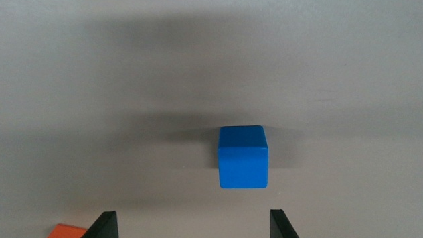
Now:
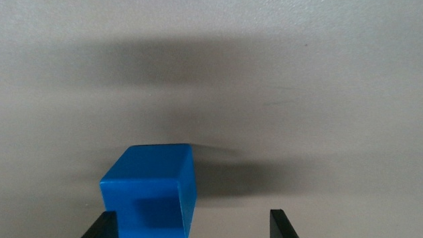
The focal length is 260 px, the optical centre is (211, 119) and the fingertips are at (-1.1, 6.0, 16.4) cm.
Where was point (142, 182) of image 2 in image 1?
[245, 149]
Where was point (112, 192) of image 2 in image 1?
[226, 154]
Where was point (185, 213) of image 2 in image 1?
[267, 168]
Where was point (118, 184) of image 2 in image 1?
[229, 150]
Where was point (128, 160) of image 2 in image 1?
[228, 136]
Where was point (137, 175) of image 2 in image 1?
[240, 145]
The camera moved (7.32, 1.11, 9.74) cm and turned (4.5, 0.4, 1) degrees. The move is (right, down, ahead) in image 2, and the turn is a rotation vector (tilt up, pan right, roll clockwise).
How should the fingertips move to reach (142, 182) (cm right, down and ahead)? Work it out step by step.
Same point in image 1: (245, 149)
Lens distortion: small
Corrected for the turn = (245, 149) rotated by (-4.5, -0.4, -1) degrees = (244, 169)
Parallax in x = 244 - 142 = 102 px
Pixels from centre = 244 - 211 = 33 px
Depth = (focal length * move right - pixels from centre * move ahead) / parallax = (260 * 7.32 - 33 * 9.74) / 102 = (1903.2 - 321.42) / 102 = 1581.78 / 102 = 15.5 cm
Right of the camera = (x - centre x) * depth / focal length = (142 - 211) * 15.5 / 260 = -4.1 cm
Down from the camera = (y - centre y) * depth / focal length = (182 - 119) * 15.5 / 260 = 3.8 cm
From the fingertips = (right, down, depth) - fingertips = (-4.1, 3.8, 15.5) - (-1.1, 6.0, 16.4) = (-3.0, -2.2, -0.9) cm
Between the fingers? no
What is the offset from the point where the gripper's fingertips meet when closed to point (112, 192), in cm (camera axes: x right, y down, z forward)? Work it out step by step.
Same point in image 1: (226, 154)
Lens distortion: small
Corrected for the turn = (226, 154) rotated by (-4.5, -0.4, -1) degrees = (225, 175)
Parallax in x = 225 - 112 = 113 px
Pixels from centre = 225 - 211 = 14 px
Depth = (focal length * move right - pixels from centre * move ahead) / parallax = (260 * 7.32 - 14 * 9.74) / 113 = (1903.2 - 136.36) / 113 = 1766.84 / 113 = 15.6 cm
Right of the camera = (x - centre x) * depth / focal length = (112 - 211) * 15.6 / 260 = -5.9 cm
Down from the camera = (y - centre y) * depth / focal length = (192 - 119) * 15.6 / 260 = 4.4 cm
From the fingertips = (right, down, depth) - fingertips = (-5.9, 4.4, 15.6) - (-1.1, 6.0, 16.4) = (-4.8, -1.6, -0.8) cm
Between the fingers? maybe
